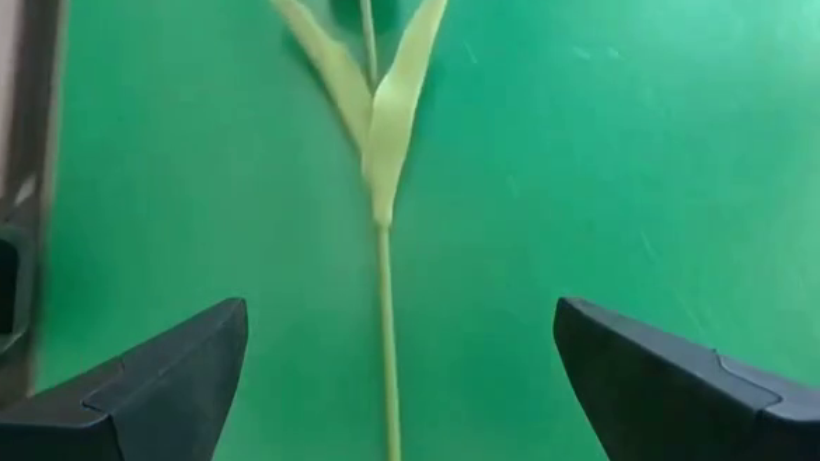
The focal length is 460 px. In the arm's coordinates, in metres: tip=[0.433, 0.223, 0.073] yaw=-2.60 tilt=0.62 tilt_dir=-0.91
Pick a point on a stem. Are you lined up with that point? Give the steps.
Stem: at (388, 334)
Going straight down, the gripper lands at: (411, 338)
Error right in the image ~ -0.008 m
Error up in the image ~ 0.002 m
Image right, in the arm's axes = (cos(yaw), sin(yaw)) = (cos(-2.60), sin(-2.60)) = (-0.857, -0.516)
Image up, in the arm's axes = (-sin(yaw), cos(yaw)) = (0.516, -0.857)
Move = error right * image right + error up * image up = -0.008 * (-0.857, -0.516) + 0.002 * (0.516, -0.857) = (0.008, 0.002) m
Target = tip + move = (0.433, 0.223) + (0.008, 0.002) = (0.441, 0.225) m
Length of the move = sqrt(0.008**2 + 0.002**2) = 0.008 m
Lined up (within 0.02 m)? 0.008 < 0.02, so yes
